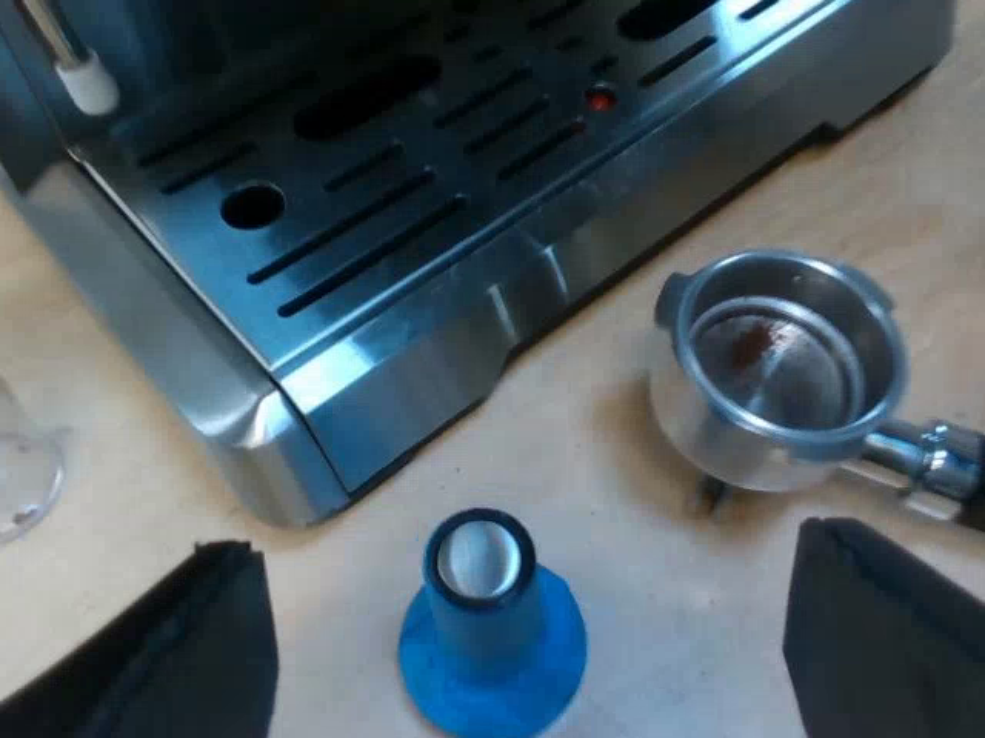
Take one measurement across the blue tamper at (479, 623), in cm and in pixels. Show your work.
Actual span: about 5.0 cm
Opposite edges: (411, 602), (586, 656)
Apparent span = sqrt((586 - 411)^2 + (656 - 602)^2) = 183 px
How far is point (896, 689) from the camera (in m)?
0.092
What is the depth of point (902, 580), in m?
0.097
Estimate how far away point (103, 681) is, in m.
0.083
